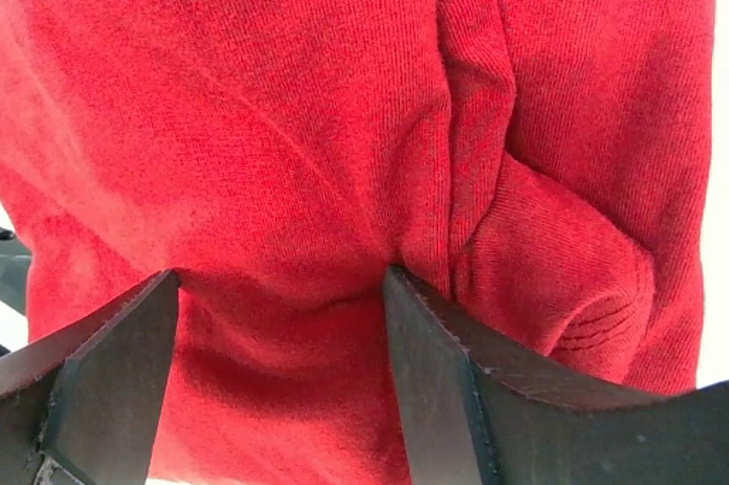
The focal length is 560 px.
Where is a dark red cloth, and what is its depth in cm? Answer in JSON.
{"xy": [271, 81], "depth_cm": 11.5}
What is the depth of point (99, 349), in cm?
9.2
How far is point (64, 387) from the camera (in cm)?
7.9
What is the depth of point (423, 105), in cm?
11.2
